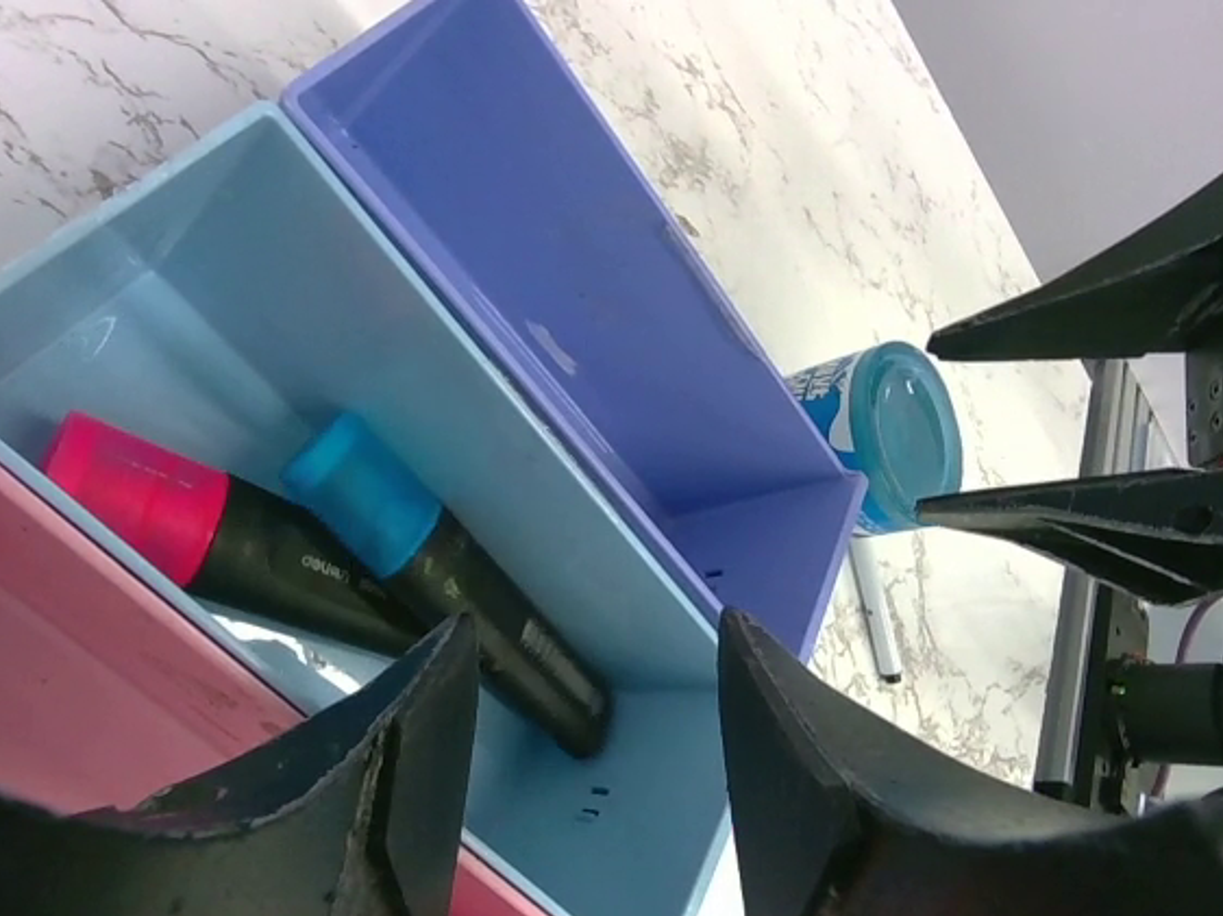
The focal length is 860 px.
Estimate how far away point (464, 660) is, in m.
0.132
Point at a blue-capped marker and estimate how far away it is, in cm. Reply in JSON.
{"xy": [347, 477], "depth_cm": 19.3}
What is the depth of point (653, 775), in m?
0.210
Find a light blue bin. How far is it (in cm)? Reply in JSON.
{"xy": [227, 305], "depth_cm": 19.0}
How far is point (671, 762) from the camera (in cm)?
21.0
